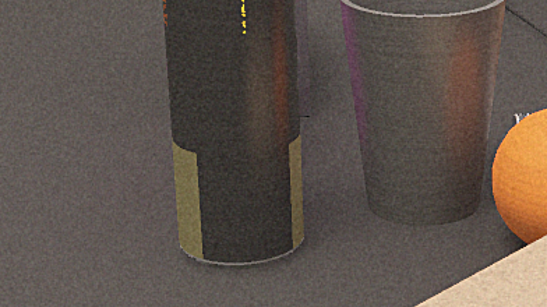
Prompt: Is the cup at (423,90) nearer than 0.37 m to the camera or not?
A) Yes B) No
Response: B

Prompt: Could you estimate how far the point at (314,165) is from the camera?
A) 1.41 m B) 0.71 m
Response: B

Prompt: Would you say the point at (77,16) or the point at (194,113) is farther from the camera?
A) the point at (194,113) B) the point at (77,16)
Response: B

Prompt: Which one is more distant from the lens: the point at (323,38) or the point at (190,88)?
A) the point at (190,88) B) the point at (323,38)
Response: B

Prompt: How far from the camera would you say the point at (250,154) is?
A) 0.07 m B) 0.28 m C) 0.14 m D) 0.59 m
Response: D

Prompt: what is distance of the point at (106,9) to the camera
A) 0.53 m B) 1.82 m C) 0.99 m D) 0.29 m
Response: C

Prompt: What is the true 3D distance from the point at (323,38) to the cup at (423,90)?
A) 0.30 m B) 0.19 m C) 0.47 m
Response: A

